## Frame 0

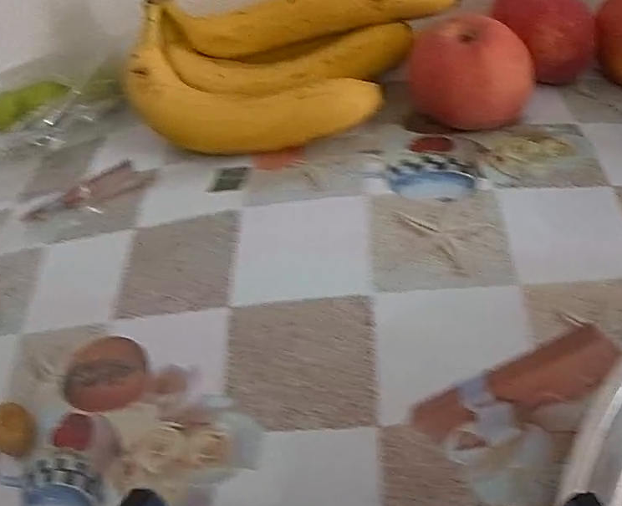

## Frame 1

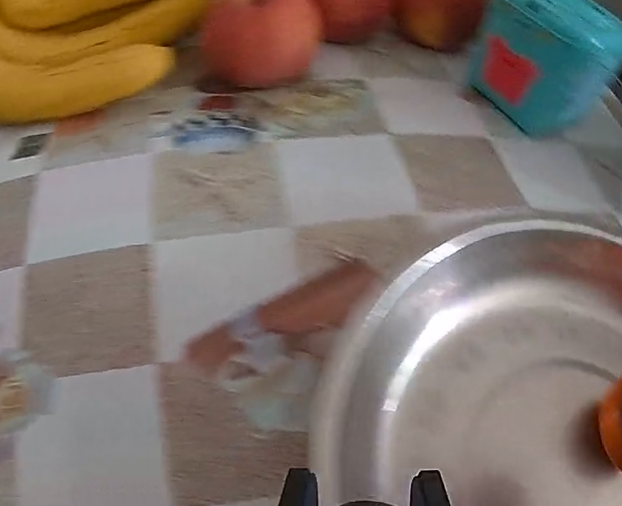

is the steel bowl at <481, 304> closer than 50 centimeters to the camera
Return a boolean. true
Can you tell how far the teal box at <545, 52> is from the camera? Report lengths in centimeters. 26.8 centimeters
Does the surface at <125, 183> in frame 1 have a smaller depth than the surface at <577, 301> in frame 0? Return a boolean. false
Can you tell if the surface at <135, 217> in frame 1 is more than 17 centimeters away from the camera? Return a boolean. true
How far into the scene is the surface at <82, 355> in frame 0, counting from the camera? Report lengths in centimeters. 24.4 centimeters
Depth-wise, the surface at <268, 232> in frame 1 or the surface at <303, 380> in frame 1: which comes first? the surface at <303, 380> in frame 1
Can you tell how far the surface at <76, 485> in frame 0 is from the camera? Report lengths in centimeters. 19.8 centimeters
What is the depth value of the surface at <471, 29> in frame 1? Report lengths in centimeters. 35.0 centimeters
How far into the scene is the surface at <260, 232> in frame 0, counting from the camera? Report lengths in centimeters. 26.7 centimeters
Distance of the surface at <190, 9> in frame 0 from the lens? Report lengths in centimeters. 38.3 centimeters
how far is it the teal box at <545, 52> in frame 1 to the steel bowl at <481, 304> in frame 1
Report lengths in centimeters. 16.4 centimeters
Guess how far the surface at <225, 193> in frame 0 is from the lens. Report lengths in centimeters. 29.4 centimeters
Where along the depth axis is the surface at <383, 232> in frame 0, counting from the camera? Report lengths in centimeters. 25.1 centimeters
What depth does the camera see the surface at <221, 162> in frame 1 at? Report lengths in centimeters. 27.2 centimeters
